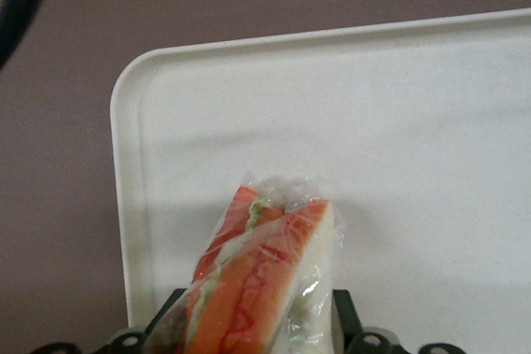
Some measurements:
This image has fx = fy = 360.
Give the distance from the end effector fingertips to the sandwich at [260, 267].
Roughly 2.7 cm

